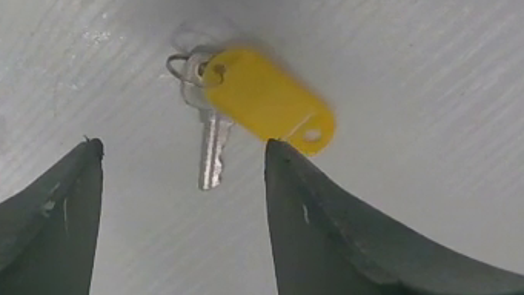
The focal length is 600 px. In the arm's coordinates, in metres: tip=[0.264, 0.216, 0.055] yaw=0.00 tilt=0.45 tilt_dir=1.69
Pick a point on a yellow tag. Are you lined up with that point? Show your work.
Yellow tag: at (245, 85)
Where the gripper would land: (191, 77)
Offset right in the picture ~ 0.017 m
Offset up in the picture ~ 0.001 m
Picture right, in the arm's axes = (cos(yaw), sin(yaw)) = (cos(0.00), sin(0.00)) = (1.000, 0.000)
Picture up, in the arm's axes = (-sin(yaw), cos(yaw)) = (0.000, 1.000)
Move = offset right * picture right + offset up * picture up = 0.017 * (1.000, 0.000) + 0.001 * (0.000, 1.000) = (0.017, 0.001) m
New position = tip + move = (0.264, 0.216) + (0.017, 0.001) = (0.281, 0.217) m
Distance to move = sqrt(0.017**2 + 0.001**2) = 0.017 m
Lined up (within 0.02 m)? 0.017 < 0.02, so yes
